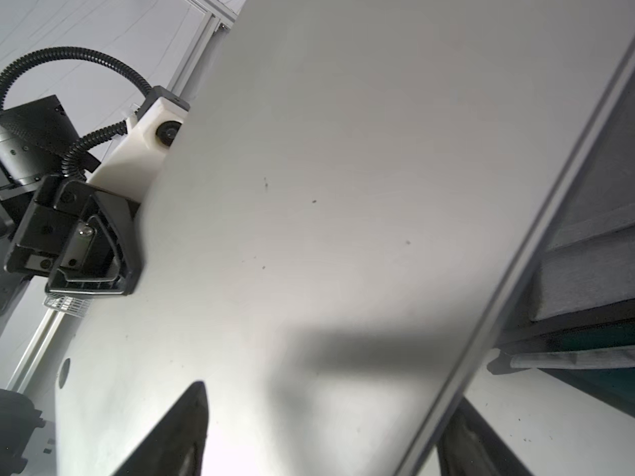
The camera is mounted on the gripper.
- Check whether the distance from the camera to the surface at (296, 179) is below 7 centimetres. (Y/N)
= N
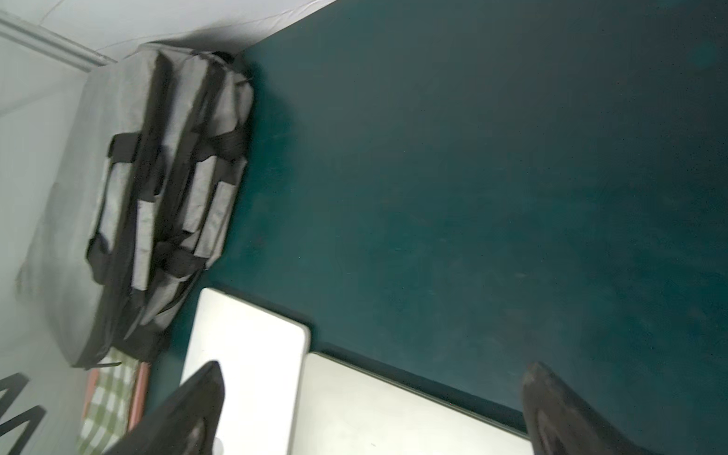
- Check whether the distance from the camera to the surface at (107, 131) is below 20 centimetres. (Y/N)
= N
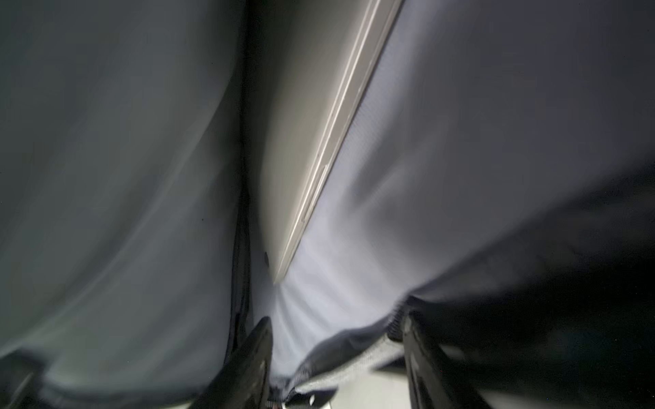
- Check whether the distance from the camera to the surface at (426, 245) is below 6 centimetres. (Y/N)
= N
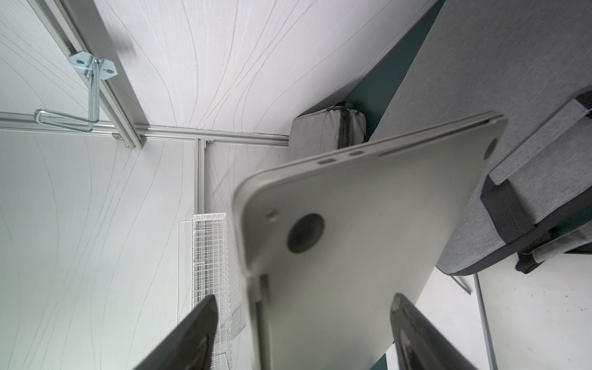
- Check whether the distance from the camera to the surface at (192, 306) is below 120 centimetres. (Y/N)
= Y
